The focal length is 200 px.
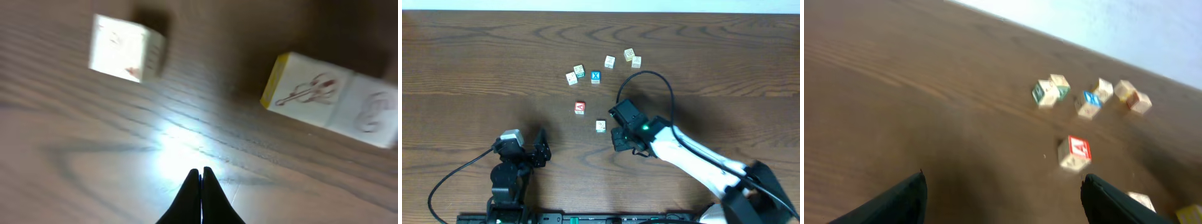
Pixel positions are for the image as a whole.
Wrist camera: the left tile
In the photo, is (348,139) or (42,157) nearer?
(348,139)

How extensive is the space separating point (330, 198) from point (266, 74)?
97 mm

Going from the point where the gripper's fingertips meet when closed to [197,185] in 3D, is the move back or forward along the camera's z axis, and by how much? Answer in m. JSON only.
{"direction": "back", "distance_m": 0.020}

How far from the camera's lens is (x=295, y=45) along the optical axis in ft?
0.407

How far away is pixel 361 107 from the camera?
0.319 ft

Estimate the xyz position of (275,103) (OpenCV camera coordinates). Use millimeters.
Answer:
(41, -4, 104)

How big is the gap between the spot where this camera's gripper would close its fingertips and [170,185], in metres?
0.072

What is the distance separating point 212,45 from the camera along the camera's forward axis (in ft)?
0.437

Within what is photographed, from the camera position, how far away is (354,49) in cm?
11.9

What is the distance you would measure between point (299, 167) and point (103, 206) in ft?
0.535

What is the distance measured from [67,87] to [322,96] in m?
0.177

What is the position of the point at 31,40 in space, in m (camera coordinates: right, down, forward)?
(-0.130, -0.055, 0.157)

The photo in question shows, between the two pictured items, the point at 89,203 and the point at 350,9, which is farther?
the point at 89,203

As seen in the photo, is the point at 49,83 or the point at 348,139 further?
the point at 49,83

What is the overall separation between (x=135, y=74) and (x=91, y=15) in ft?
0.226

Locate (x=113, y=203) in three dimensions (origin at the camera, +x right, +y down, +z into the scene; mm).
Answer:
(-72, 80, 173)

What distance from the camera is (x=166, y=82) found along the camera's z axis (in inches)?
5.68

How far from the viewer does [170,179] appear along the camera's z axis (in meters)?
0.158

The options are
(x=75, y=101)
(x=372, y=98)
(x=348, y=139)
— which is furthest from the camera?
(x=75, y=101)

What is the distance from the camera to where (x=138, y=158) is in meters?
0.160

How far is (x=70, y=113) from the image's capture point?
164 mm

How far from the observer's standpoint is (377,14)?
0.114 metres

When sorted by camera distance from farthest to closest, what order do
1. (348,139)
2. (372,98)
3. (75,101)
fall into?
(75,101) → (348,139) → (372,98)

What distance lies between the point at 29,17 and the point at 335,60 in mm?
219

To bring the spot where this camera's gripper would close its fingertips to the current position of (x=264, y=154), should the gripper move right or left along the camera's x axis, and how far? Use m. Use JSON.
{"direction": "right", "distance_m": 0.047}

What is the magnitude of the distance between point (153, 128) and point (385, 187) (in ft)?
0.528

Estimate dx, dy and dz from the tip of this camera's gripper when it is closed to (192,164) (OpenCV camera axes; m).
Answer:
(-0.003, 0.005, 0.058)
